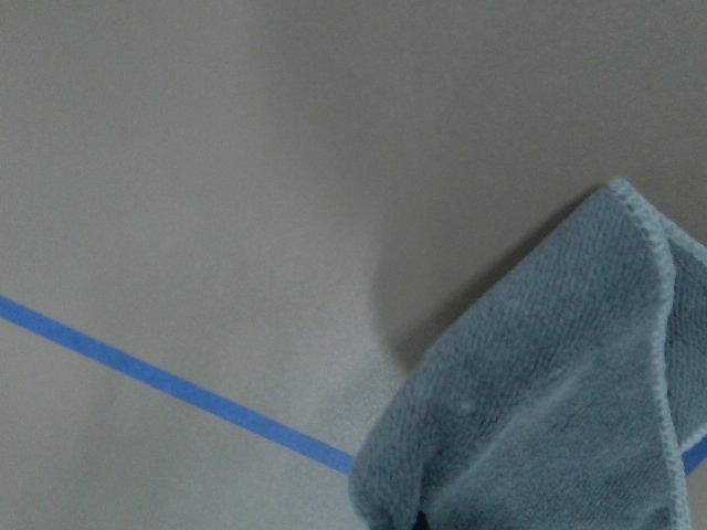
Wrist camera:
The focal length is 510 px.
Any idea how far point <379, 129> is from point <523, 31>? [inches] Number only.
2.0
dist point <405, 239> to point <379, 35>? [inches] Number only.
2.5
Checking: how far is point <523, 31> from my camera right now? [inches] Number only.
5.9
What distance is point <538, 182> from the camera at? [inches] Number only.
6.4
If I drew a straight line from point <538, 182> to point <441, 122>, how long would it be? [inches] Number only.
1.4
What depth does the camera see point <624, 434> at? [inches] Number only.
7.1
